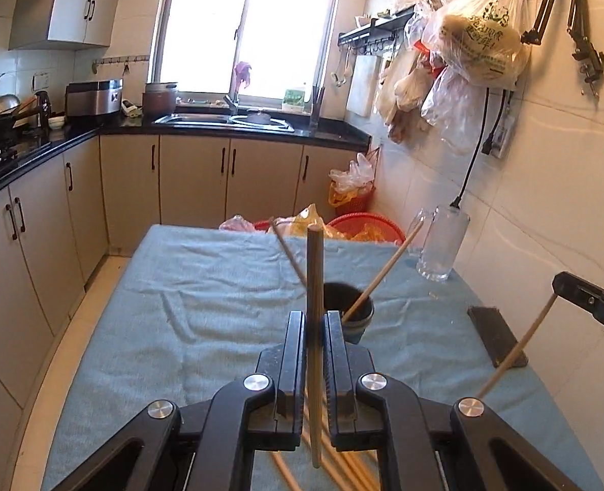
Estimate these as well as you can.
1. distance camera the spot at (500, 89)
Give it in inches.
Approx. 25 in
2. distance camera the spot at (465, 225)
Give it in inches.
Approx. 23 in
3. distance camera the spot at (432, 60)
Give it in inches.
Approx. 30 in
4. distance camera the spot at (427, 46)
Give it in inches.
Approx. 25 in
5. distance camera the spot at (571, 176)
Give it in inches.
Approx. 18 in
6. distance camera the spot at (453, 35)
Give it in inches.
Approx. 21 in
